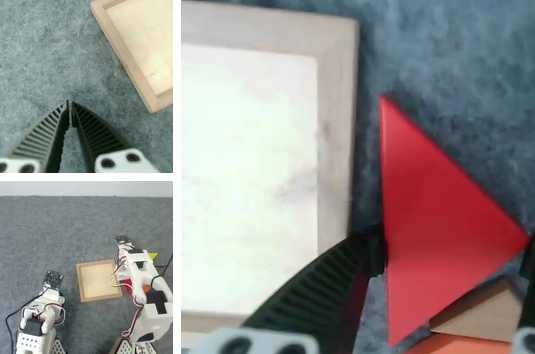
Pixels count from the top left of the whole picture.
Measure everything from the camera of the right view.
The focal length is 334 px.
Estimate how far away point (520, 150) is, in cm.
10.2
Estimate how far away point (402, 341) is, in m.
0.140
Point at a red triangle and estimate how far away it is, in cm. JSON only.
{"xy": [438, 214], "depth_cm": 10.7}
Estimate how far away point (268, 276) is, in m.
0.125
